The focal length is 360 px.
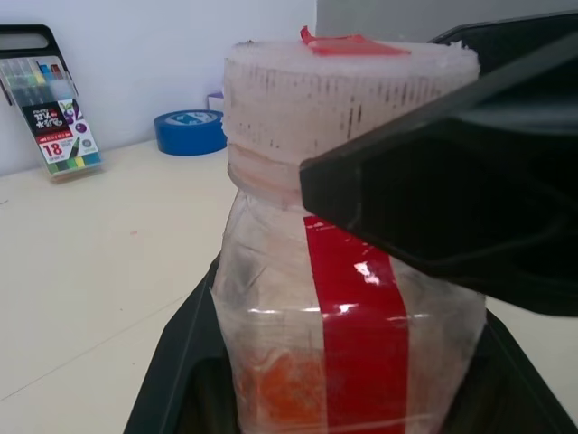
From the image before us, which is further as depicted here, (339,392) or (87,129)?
(87,129)

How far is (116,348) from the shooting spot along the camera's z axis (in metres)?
0.236

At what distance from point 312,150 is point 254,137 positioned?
1.0 cm

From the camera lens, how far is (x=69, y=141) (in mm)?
471

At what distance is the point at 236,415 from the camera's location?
6.4 centimetres

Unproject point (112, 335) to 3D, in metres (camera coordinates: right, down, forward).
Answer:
(-0.123, 0.082, 0.245)

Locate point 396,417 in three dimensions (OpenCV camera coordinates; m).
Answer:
(0.018, 0.034, 0.060)

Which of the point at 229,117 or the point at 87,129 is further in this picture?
the point at 87,129

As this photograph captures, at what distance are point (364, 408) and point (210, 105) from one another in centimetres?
69.1

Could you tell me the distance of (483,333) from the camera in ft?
0.207

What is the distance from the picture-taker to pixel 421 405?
0.197 feet

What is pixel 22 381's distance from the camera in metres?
0.216

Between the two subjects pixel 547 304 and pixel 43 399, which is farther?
pixel 43 399

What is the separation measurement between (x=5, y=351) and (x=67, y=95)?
37.0 cm

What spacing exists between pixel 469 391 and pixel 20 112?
563mm

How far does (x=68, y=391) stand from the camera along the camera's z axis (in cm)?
21.0

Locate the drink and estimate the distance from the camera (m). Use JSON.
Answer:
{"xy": [281, 389], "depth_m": 0.059}

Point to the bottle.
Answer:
[348, 262]

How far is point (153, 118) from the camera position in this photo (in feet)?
1.932
